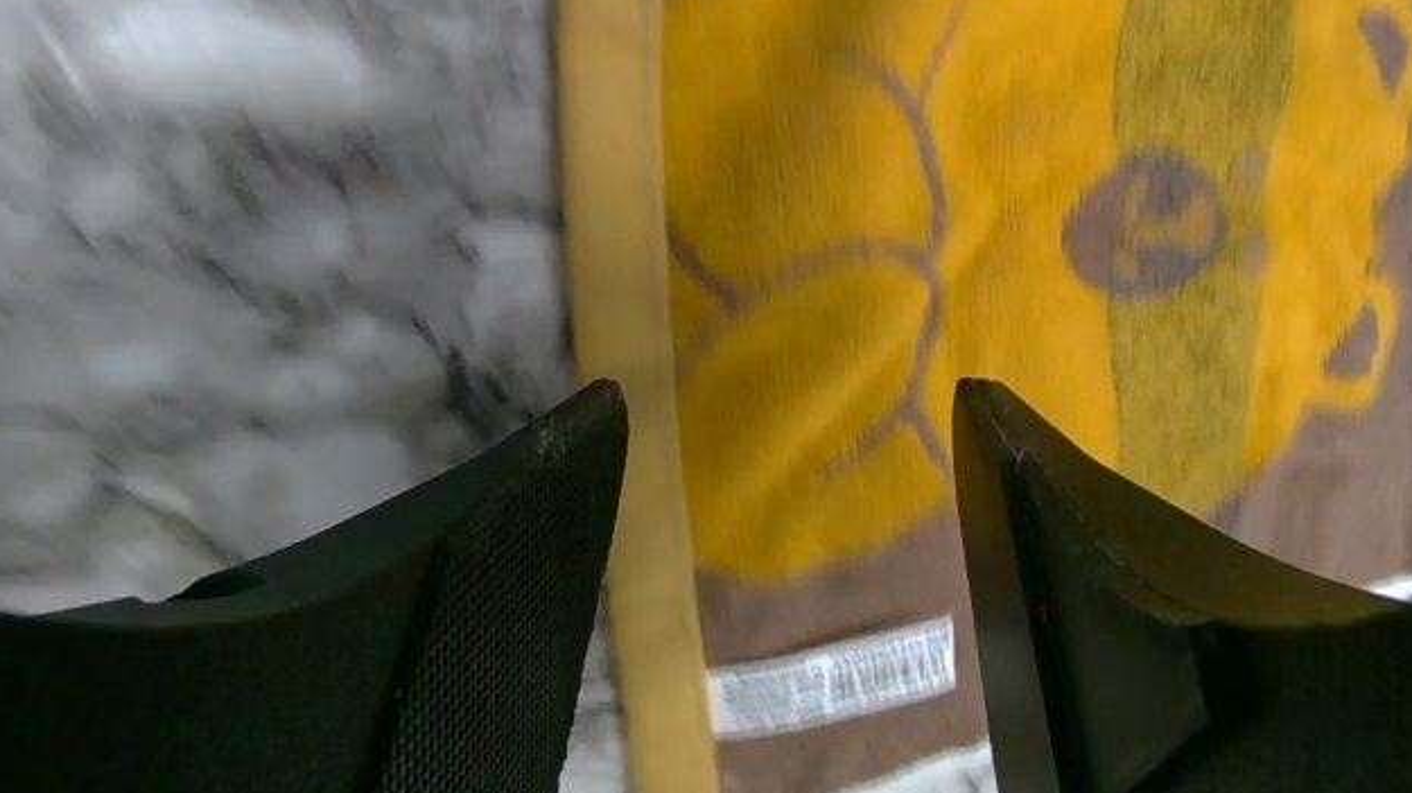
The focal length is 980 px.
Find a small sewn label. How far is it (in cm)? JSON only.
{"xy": [870, 674], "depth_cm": 21.1}
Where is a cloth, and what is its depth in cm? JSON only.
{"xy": [1223, 96], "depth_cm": 21.8}
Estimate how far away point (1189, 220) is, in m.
0.222
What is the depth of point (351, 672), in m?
0.064
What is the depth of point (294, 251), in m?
0.144
